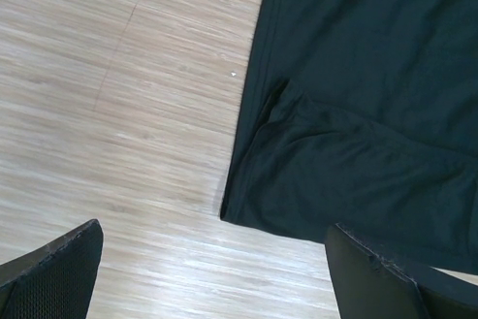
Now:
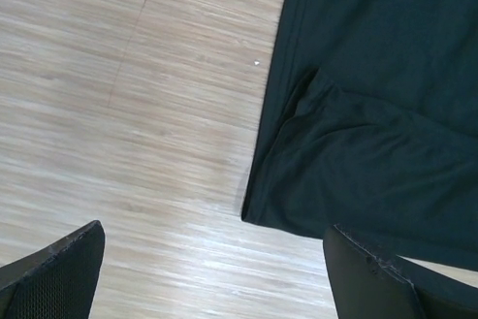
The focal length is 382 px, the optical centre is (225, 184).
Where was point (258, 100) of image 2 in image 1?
[235, 107]
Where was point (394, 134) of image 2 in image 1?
[357, 140]
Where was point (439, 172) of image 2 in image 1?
[398, 175]
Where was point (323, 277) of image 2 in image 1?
[299, 275]
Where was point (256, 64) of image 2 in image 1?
[233, 75]
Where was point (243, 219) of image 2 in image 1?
[222, 219]
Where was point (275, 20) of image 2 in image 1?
[250, 37]
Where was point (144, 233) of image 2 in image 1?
[126, 232]
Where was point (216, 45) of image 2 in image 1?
[197, 57]
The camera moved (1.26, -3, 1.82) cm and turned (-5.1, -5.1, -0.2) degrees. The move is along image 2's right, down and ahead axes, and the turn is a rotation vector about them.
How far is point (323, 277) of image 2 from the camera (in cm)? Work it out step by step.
Match in image 1: (299, 275)
Lens distortion: small
Without the rotation = (299, 275) rotated by (5.1, 5.1, 0.2) degrees = (333, 242)
Parallax in y = 242 - 277 = -35 px
Pixels from centre = 242 - 184 = 58 px
Depth = (focal length * move down - pixels from centre * move ahead) / parallax = (382 * (-3) - 58 * 1.82) / (-35) = (-1146 - 105.56) / (-35) = -1251.56 / (-35) = 35.8 cm
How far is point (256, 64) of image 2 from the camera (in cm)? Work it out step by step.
Match in image 1: (233, 75)
Lens distortion: small
Without the rotation = (233, 75) rotated by (5.1, 5.1, 0.2) degrees = (268, 36)
Parallax in y = 36 - 64 = -28 px
Pixels from centre = 36 - 184 = -148 px
Depth = (focal length * move down - pixels from centre * move ahead) / parallax = (382 * (-3) - (-148) * 1.82) / (-28) = (-1146 - (-269.36)) / (-28) = -876.64 / (-28) = 31.3 cm
